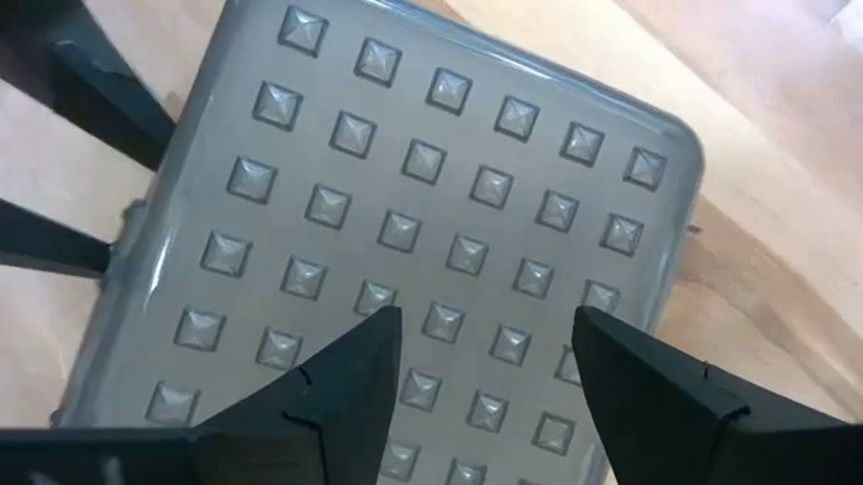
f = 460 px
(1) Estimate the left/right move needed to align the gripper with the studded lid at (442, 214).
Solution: left by 13 millimeters
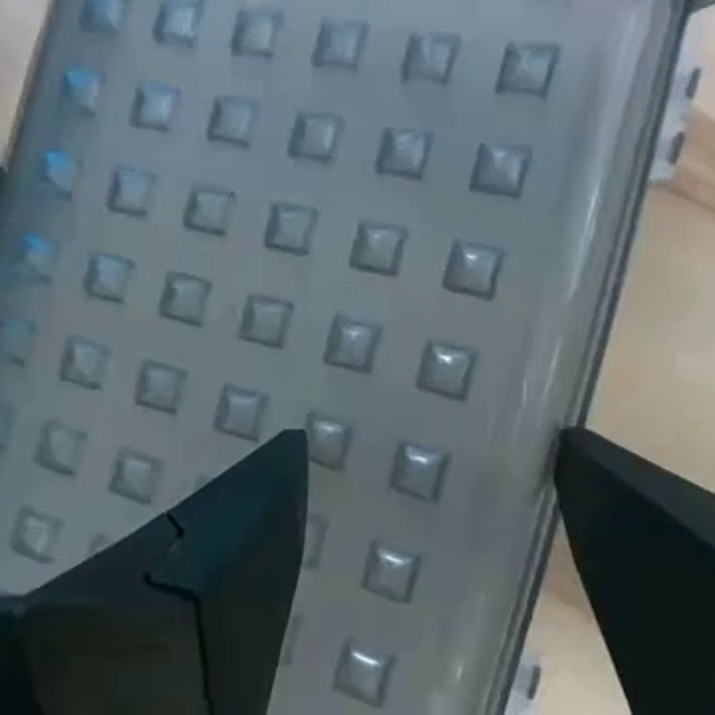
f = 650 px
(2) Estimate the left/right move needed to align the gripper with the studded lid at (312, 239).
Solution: left by 24 millimeters
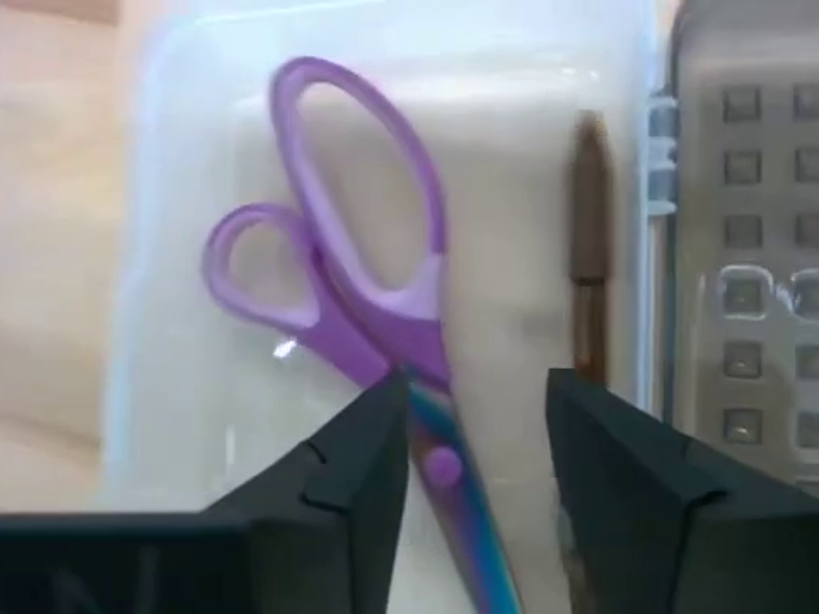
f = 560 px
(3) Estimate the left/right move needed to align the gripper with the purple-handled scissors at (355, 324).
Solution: left by 35 millimeters
